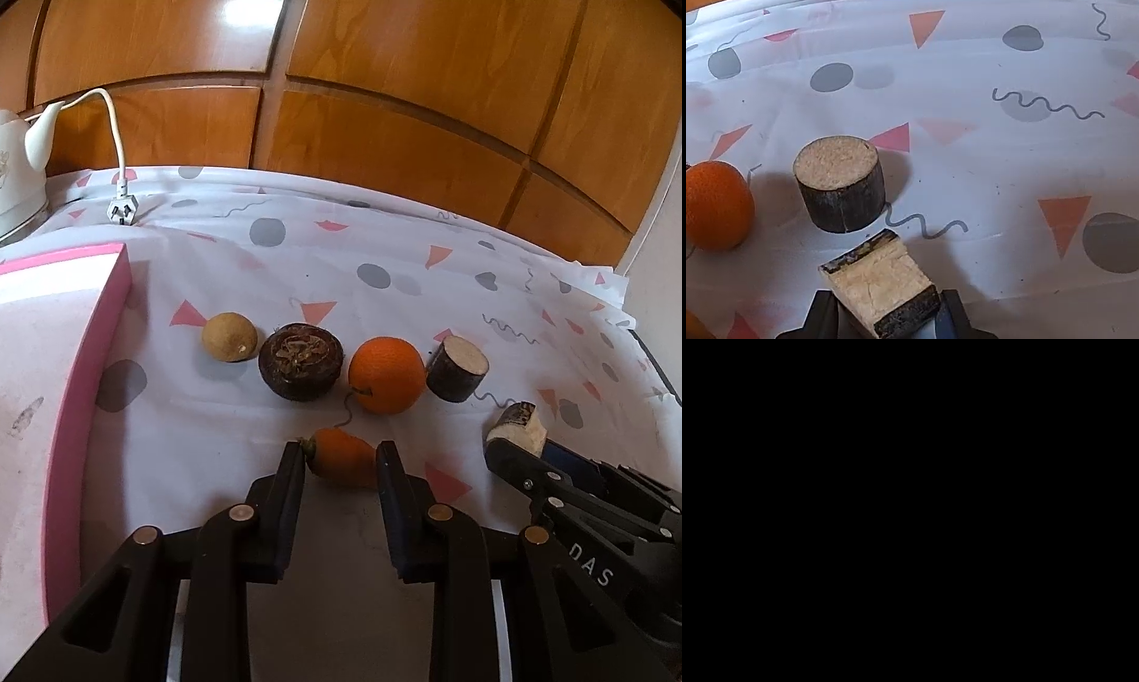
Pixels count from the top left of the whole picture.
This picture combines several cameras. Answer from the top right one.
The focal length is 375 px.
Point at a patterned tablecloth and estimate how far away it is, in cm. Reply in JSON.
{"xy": [1106, 141], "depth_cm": 16.9}
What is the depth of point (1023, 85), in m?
0.210
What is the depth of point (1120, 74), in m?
0.206
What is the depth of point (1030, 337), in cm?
11.1
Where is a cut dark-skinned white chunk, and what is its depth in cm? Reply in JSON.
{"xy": [883, 297], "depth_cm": 10.5}
